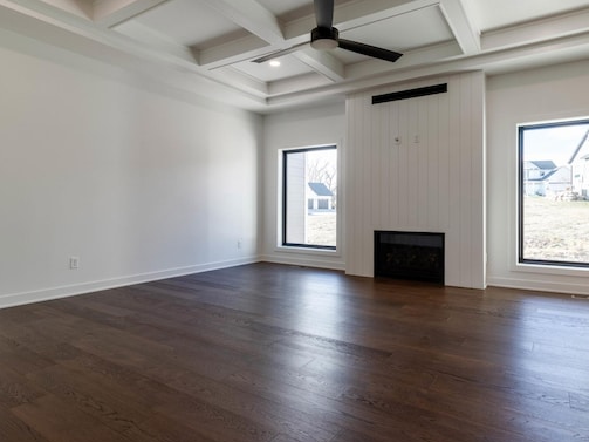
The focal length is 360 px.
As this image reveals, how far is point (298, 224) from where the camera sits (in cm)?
671

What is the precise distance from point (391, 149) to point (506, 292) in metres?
2.35

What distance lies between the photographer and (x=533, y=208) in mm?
4711

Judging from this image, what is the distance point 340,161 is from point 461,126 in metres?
1.90

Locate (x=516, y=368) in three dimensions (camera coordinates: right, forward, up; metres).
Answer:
(1.40, 2.30, -0.92)

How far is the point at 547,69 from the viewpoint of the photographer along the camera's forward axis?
4.35 meters

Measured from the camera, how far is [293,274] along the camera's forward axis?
5482 mm

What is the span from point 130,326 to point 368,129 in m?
4.03

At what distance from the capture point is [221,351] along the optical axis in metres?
2.59

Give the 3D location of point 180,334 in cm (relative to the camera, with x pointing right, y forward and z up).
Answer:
(-90, 293, -90)

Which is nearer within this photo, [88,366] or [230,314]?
[88,366]

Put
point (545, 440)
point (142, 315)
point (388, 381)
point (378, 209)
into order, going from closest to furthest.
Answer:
point (545, 440)
point (388, 381)
point (142, 315)
point (378, 209)

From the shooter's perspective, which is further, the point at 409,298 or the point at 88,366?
the point at 409,298

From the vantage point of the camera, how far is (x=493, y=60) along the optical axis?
420 cm

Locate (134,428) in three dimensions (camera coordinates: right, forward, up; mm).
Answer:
(-728, 1693, -940)

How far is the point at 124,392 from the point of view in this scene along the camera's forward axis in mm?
2021

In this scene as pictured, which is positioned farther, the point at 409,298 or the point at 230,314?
the point at 409,298

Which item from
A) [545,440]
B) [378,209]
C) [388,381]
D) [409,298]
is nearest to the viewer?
[545,440]

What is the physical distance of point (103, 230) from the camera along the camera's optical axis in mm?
4509

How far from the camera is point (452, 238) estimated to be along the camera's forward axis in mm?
4754

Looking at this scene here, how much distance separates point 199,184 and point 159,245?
1124mm

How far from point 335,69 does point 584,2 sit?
2629mm

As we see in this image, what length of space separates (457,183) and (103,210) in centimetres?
447
